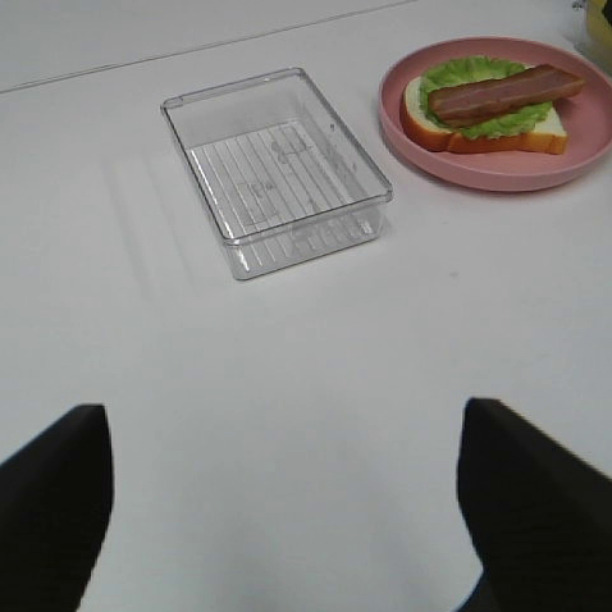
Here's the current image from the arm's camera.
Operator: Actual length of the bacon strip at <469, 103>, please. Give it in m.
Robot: 0.136 m
